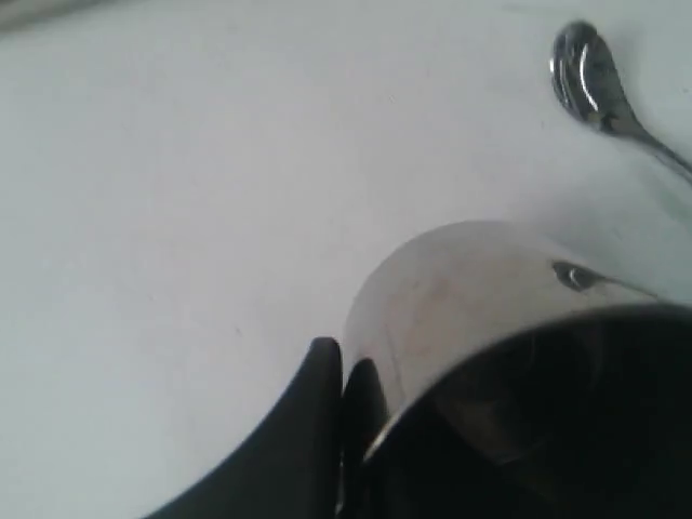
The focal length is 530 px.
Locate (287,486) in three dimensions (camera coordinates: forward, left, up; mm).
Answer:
(65, 7, -30)

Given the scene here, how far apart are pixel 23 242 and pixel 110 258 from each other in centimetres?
2.9

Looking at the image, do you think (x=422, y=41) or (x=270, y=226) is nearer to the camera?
(x=270, y=226)

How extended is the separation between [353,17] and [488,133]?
70 millimetres

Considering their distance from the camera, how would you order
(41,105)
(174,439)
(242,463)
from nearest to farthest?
(242,463) → (174,439) → (41,105)

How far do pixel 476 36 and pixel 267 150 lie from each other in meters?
0.097

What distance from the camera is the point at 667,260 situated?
199 millimetres

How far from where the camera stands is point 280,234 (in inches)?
7.38

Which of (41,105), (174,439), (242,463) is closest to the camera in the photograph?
(242,463)

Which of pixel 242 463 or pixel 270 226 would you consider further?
pixel 270 226

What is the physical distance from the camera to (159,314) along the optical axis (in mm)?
177

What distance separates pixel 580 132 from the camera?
0.684 feet

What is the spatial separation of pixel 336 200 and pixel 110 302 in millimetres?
83

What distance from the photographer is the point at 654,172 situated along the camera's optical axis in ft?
0.680

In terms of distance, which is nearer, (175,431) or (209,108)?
(175,431)

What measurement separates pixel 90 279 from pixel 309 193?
0.079 m

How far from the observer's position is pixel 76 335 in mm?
173

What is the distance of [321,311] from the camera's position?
18.2cm

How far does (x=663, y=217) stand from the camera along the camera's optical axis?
20.3cm

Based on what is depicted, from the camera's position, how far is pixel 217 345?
176 mm

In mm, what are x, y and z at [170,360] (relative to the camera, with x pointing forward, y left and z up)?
(174, 57, -41)

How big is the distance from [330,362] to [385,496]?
0.133 ft

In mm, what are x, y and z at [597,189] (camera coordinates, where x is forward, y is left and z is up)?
(203, -96, 17)
